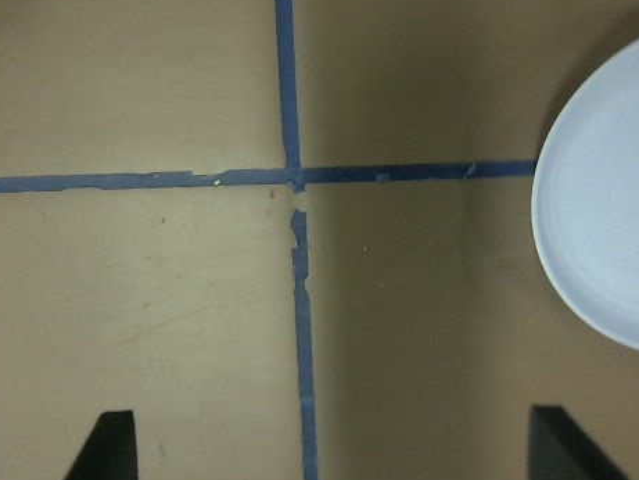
(1) What lateral offset separates the plate @ [625, 172] from the gripper's fingertips?
Solution: Right by 208 mm.
(2) how far ahead along the gripper direction is the plate @ [625, 172]
Solution: Around 250 mm.
(3) In the end effector's frame, where vertically is the plate @ [625, 172] compared with the gripper's line of pointing?
Solution: Up by 44 mm.
